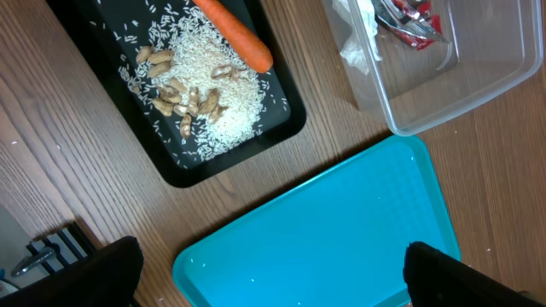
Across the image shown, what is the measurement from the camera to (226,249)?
0.41 meters

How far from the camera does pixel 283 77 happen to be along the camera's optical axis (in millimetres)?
339

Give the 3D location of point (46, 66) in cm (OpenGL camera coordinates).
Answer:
(-25.1, 9.7, -30.1)

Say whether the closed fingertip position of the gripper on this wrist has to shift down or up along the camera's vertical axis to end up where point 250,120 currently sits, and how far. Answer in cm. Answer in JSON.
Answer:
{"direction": "up", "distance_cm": 7.7}

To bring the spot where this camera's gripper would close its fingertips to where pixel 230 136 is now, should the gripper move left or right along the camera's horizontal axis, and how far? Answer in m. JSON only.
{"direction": "left", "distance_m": 0.055}

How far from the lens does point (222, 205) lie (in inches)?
15.21

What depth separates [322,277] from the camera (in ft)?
1.48

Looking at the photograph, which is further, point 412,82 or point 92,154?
point 412,82

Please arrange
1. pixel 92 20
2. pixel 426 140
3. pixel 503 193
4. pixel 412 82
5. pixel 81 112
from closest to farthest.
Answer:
pixel 92 20 < pixel 81 112 < pixel 412 82 < pixel 426 140 < pixel 503 193

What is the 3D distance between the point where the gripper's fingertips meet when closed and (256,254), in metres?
0.34

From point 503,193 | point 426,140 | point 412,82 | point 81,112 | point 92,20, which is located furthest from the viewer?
point 503,193

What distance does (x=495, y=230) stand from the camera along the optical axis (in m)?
0.49

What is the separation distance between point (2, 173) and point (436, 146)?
576 millimetres

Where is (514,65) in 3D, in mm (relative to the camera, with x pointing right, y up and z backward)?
(270, 101, -309)

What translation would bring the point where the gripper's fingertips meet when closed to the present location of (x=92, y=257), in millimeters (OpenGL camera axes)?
(-49, 6, 20)

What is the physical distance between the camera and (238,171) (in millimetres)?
376

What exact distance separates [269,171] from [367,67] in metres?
0.18

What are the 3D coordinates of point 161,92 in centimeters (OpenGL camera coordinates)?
(-13.3, 7.3, -32.6)

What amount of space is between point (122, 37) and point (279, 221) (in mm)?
305

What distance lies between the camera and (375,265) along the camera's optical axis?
46.3 centimetres

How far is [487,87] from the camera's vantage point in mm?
308

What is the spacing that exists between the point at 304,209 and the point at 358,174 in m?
0.09

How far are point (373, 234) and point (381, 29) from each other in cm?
30.4

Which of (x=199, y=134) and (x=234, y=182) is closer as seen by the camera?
(x=199, y=134)

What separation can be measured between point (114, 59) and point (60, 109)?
8.7 centimetres

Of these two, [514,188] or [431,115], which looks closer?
[431,115]

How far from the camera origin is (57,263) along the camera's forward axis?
0.35 meters
